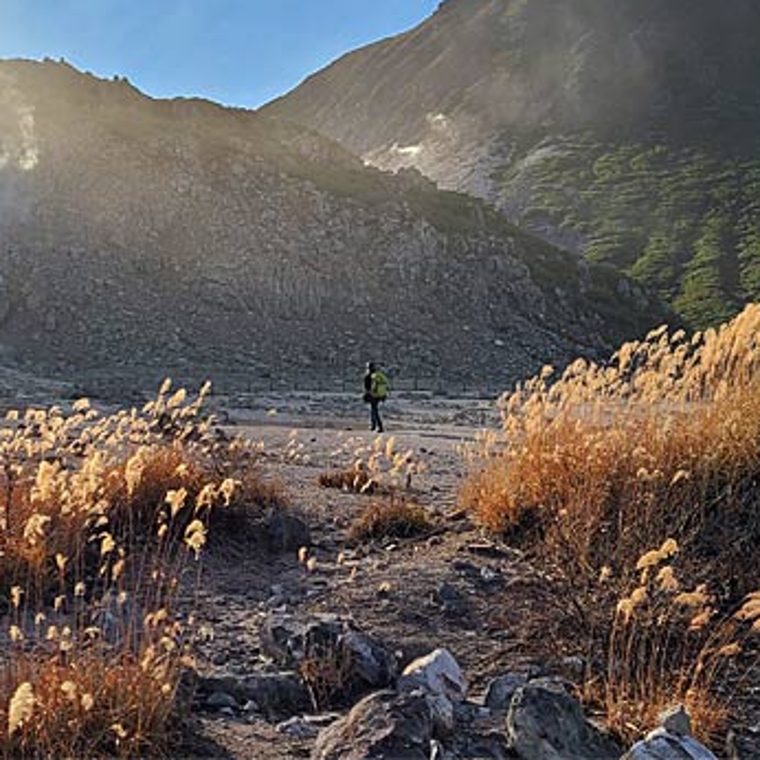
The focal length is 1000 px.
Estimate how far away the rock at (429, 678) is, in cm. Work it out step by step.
Edge pixels: (401, 673), (466, 694)
Physical size ≈ 36.6 cm
Size in the image = √((466 - 401)² + (694 - 673)²) = 68 px
Depth = focal length × physical size / size in the image = 1000 × 36.6 / 68 = 538.2 cm
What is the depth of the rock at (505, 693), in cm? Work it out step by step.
Edge pixels: (521, 672), (492, 711)
Physical size ≈ 25.7 cm
Size in the image = √((521 - 492)² + (711 - 672)²) = 49 px
Depth = focal length × physical size / size in the image = 1000 × 25.7 / 49 = 524.5 cm
